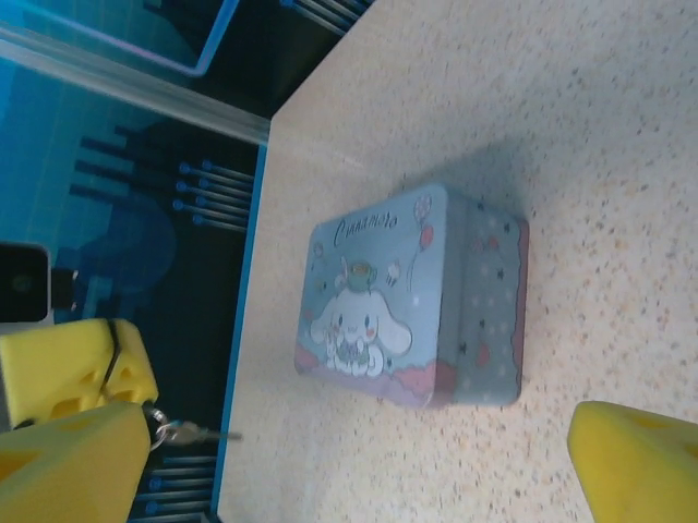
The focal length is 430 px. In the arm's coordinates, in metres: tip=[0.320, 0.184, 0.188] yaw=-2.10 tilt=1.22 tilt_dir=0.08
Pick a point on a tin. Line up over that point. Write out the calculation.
Tin: at (404, 300)
Where the gripper would land: right of the image
Error right in the image ≈ -0.102 m
Error up in the image ≈ 0.078 m
Image right, in the arm's axes = (cos(yaw), sin(yaw)) = (cos(-2.10), sin(-2.10)) = (-0.505, -0.863)
Image up, in the arm's axes = (-sin(yaw), cos(yaw)) = (0.863, -0.505)
Move = error right × image right + error up × image up = -0.102 × (-0.505, -0.863) + 0.078 × (0.863, -0.505) = (0.119, 0.049) m
Goal = tip + move = (0.320, 0.184) + (0.119, 0.049) = (0.439, 0.233) m
Distance to move = √(0.119² + 0.049²) = 0.129 m
Lined up already (within 0.02 m)? 0.129 ≥ 0.02, so no
